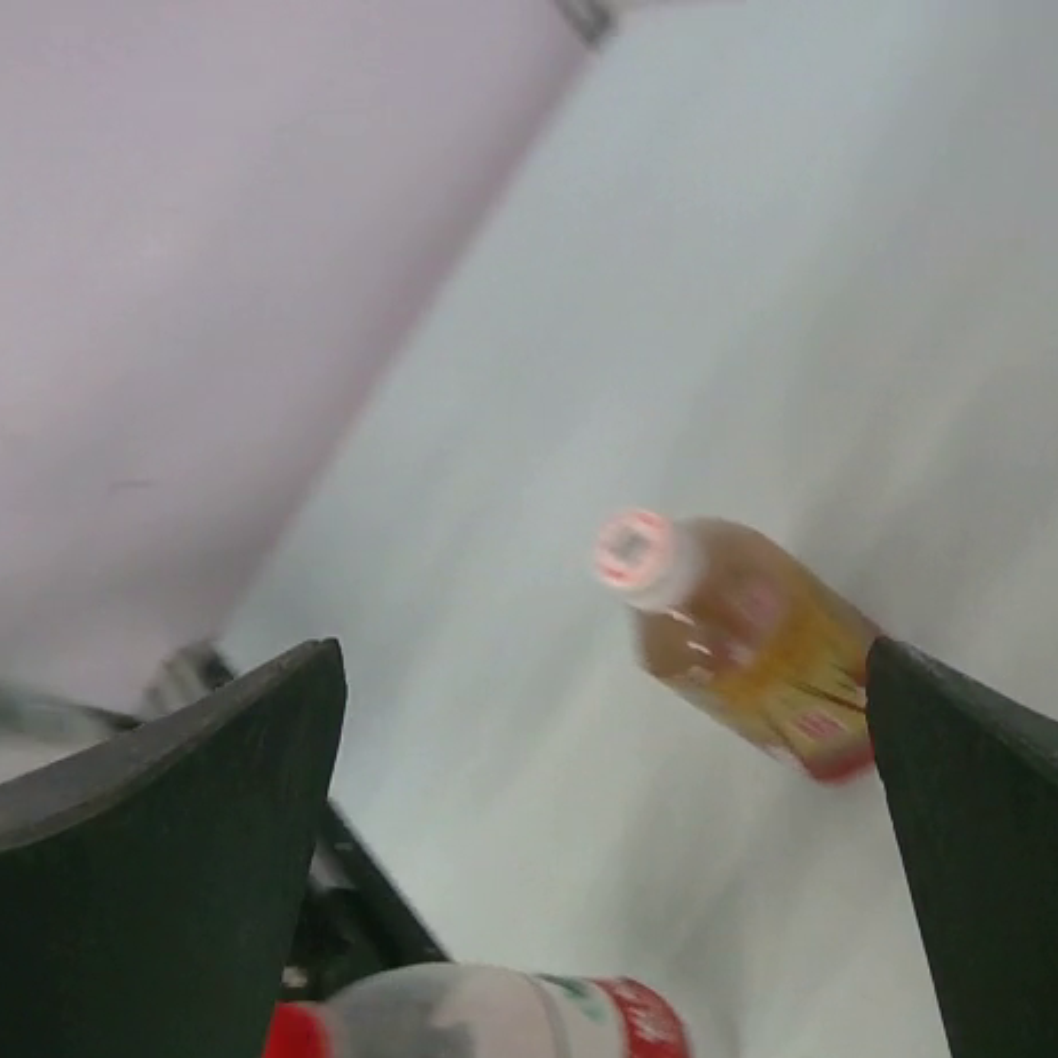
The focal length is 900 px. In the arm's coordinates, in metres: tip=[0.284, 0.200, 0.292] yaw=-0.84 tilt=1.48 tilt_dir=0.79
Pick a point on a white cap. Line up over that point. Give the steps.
White cap: at (649, 559)
Going straight down, the gripper lands at: (1028, 921)
Gap right in the image ~ -0.049 m
Gap up in the image ~ 0.085 m
Image right, in the arm's axes = (cos(yaw), sin(yaw)) = (cos(-0.84), sin(-0.84)) = (0.667, -0.745)
Image up, in the arm's axes = (-sin(yaw), cos(yaw)) = (0.745, 0.667)
Move = gap right * image right + gap up * image up = -0.049 * (0.667, -0.745) + 0.085 * (0.745, 0.667) = (0.031, 0.093) m
Goal = tip + move = (0.284, 0.200) + (0.031, 0.093) = (0.315, 0.293) m
Length of the move = sqrt(0.031**2 + 0.093**2) = 0.098 m
Lined up before moving (within 0.02 m)? 0.098 >= 0.02, so no
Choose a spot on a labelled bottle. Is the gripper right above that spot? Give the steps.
Labelled bottle: at (745, 630)
Going straight down, the gripper lands at: (1028, 921)
Gap right in the image ~ -0.038 m
Gap up in the image ~ 0.074 m
Image right, in the arm's axes = (cos(yaw), sin(yaw)) = (cos(-0.84), sin(-0.84)) = (0.667, -0.745)
Image up, in the arm's axes = (-sin(yaw), cos(yaw)) = (0.745, 0.667)
Move = gap right * image right + gap up * image up = -0.038 * (0.667, -0.745) + 0.074 * (0.745, 0.667) = (0.030, 0.078) m
Goal = tip + move = (0.284, 0.200) + (0.030, 0.078) = (0.314, 0.278) m
Length of the move = sqrt(0.030**2 + 0.078**2) = 0.084 m
Lined up (within 0.02 m)? 0.084 >= 0.02, so no
